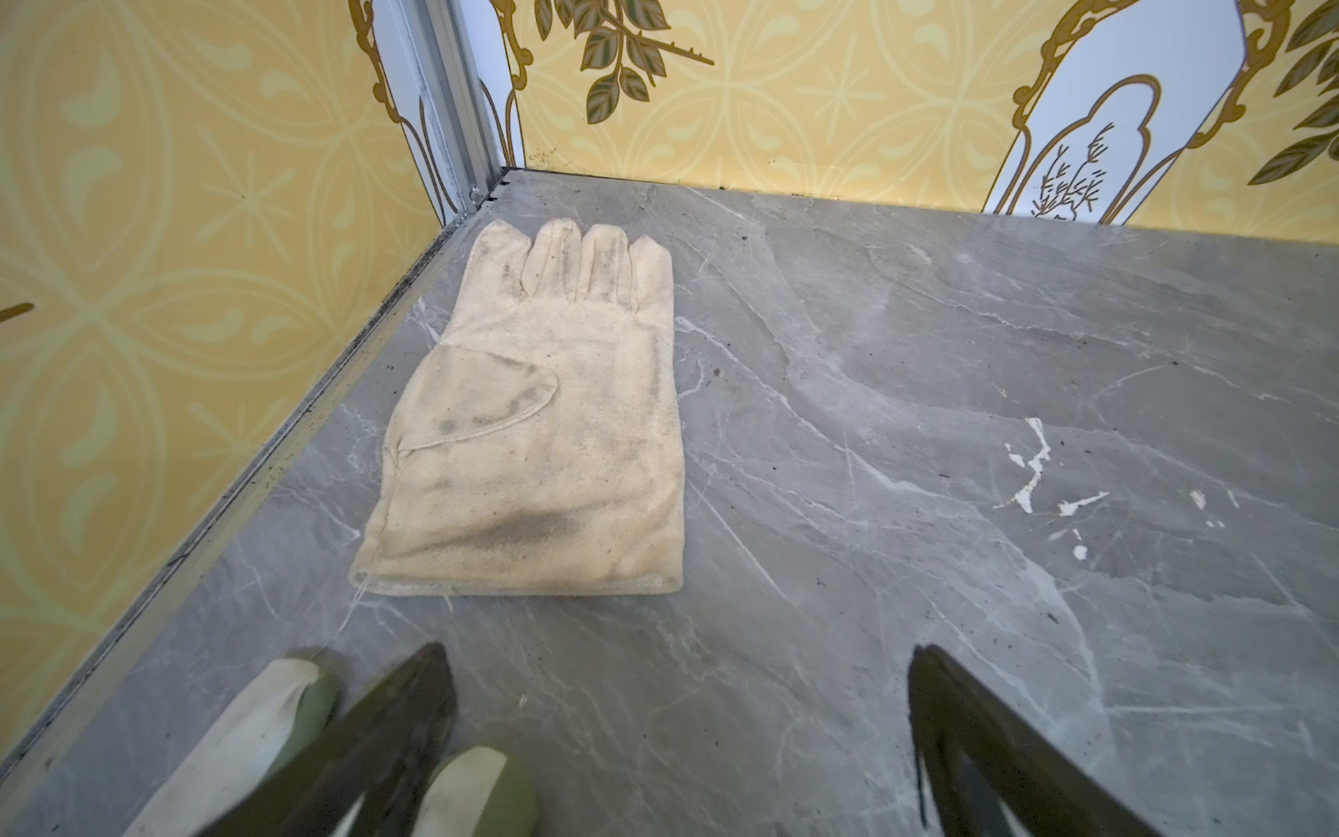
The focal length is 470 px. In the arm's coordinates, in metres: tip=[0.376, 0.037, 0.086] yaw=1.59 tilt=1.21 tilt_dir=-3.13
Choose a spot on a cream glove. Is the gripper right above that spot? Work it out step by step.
Cream glove: pixel (532, 451)
Going straight down, the gripper lands at: (669, 745)
Gap right in the picture: about -0.065 m
Gap up in the picture: about 0.108 m
Picture right, in the arm's axes = (cos(yaw), sin(yaw)) = (cos(1.59), sin(1.59)) = (-0.019, 1.000)
Picture up, in the arm's axes = (-sin(yaw), cos(yaw)) = (-1.000, -0.019)
Move = gap right * picture right + gap up * picture up = -0.065 * (-0.019, 1.000) + 0.108 * (-1.000, -0.019) = (-0.107, -0.067) m
Goal = tip + move = (0.376, 0.037) + (-0.107, -0.067) = (0.269, -0.030) m
Length of the move = sqrt((-0.107)^2 + (-0.067)^2) = 0.126 m
Lined up (within 0.02 m)? 0.126 >= 0.02, so no
